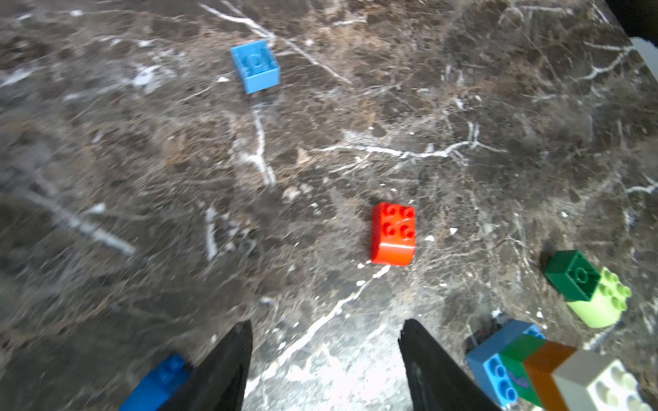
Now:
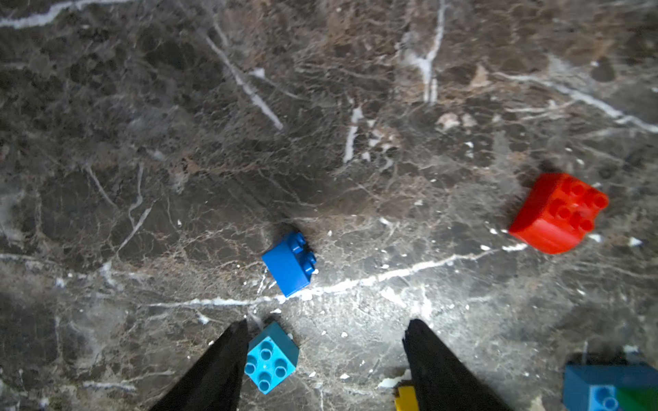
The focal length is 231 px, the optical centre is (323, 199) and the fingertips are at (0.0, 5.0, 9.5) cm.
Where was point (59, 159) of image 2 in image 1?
out of view
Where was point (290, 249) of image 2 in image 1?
[156, 383]
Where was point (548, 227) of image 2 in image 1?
[388, 246]
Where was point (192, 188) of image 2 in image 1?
[19, 366]
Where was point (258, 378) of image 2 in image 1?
out of view
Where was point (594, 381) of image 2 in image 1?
[486, 357]
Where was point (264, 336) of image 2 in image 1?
out of view
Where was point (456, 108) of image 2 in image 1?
[293, 181]
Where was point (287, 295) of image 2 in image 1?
out of view
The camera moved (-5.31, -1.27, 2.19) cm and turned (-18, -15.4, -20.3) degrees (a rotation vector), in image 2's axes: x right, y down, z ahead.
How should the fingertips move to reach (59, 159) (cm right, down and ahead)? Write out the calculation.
Match in image 1: out of view, so can't triangulate
Estimated depth ≈ 18.4 cm
Right of the camera ≈ -21.1 cm
Down from the camera ≈ -3.0 cm
Offset = (right, down, depth) - fingertips = (-21.1, -3.0, 18.4) - (0.0, 5.0, 9.5) = (-21.1, -8.0, 8.9) cm
Between the fingers? no
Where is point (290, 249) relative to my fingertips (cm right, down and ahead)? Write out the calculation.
Match in image 1: (156, 383)
Lens distortion: small
Without the rotation = (156, 383) rotated by (18, 15.4, 20.3) degrees = (223, 231)
Parallax in x = 223 - 290 = -67 px
Pixels from centre = 223 - 323 = -100 px
Depth = (focal length × move right - pixels from centre × move ahead) / parallax = (231 × (-5.31) - (-100) × 2.19) / (-67) = (-1226.61 - (-219)) / (-67) = -1007.61 / (-67) = 15.0 cm
Right of the camera ≈ -2.2 cm
Down from the camera ≈ 3.1 cm
Offset = (right, down, depth) - fingertips = (-2.2, 3.1, 15.0) - (0.0, 5.0, 9.5) = (-2.2, -1.9, 5.5) cm
Between the fingers? no
